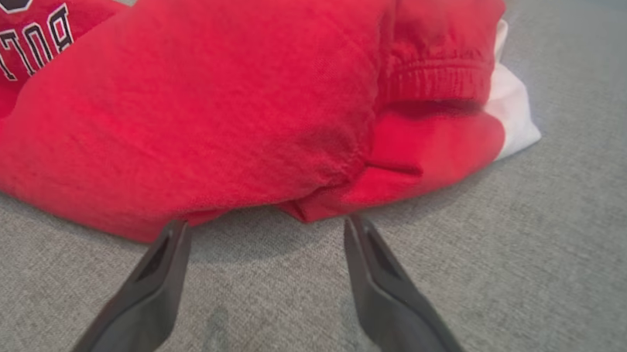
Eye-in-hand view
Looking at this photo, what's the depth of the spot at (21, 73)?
It's 17 cm away.
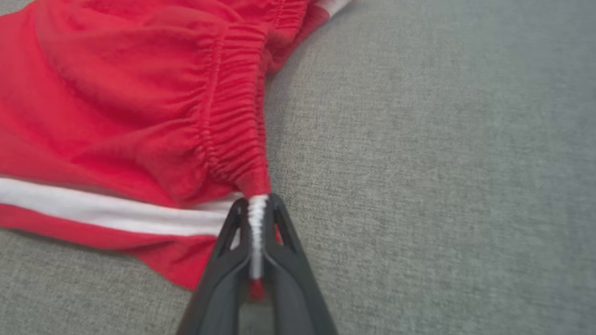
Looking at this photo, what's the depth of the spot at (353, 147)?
It's 14 cm away.
